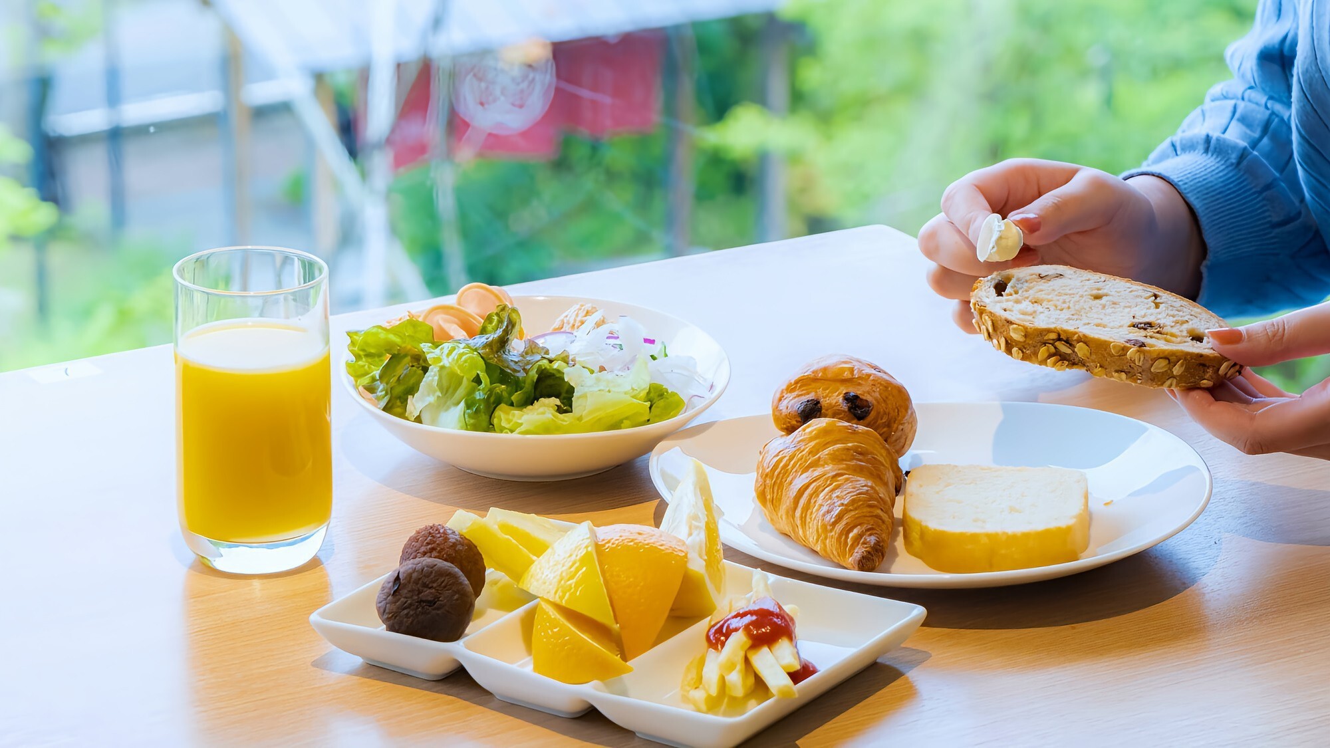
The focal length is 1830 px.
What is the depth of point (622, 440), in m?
0.796
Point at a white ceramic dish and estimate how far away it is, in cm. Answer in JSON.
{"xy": [973, 434], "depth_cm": 86.1}
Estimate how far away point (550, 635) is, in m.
0.649
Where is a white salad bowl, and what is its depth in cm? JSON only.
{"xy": [561, 445], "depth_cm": 78.3}
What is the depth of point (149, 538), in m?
0.772
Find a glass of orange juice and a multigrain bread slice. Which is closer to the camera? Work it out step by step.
Glass of orange juice: pixel (253, 406), depth ≈ 71.1 cm
Multigrain bread slice: pixel (1100, 326), depth ≈ 88.8 cm
Depths: 71.1 < 88.8
Closer: glass of orange juice
